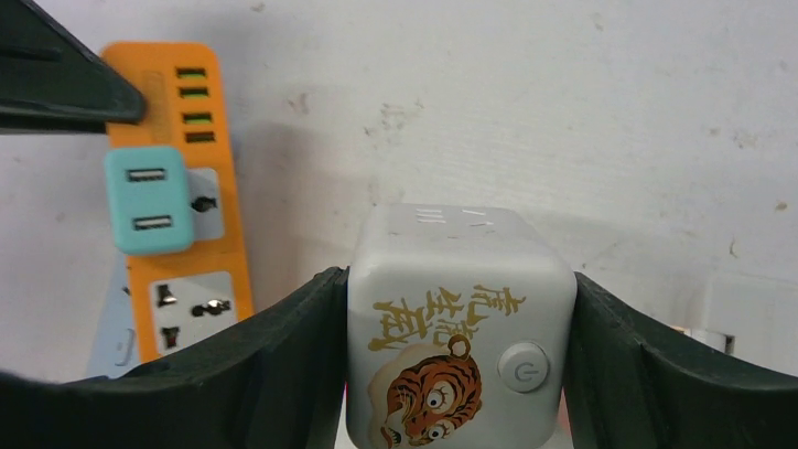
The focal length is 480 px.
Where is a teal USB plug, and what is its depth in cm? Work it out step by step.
Pixel: (144, 170)
Edges: (143, 147), (156, 254)
Size in pixels = sqrt((156 - 143)**2 + (254 - 147)**2) = 108 px
True size ~ 4.1 cm
Depth = focal length * true size / size in pixels = 480 * 4.1 / 108 = 18.2 cm
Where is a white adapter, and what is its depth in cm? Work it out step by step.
Pixel: (462, 287)
Edges: (347, 329), (567, 331)
Size in pixels = sqrt((567 - 347)**2 + (331 - 329)**2) = 220 px
True size ~ 5.3 cm
Depth = focal length * true size / size in pixels = 480 * 5.3 / 220 = 11.6 cm
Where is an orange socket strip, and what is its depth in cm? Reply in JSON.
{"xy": [170, 68], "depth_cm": 22.6}
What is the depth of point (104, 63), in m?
0.207
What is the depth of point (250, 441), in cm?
7.4
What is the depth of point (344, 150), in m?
0.283
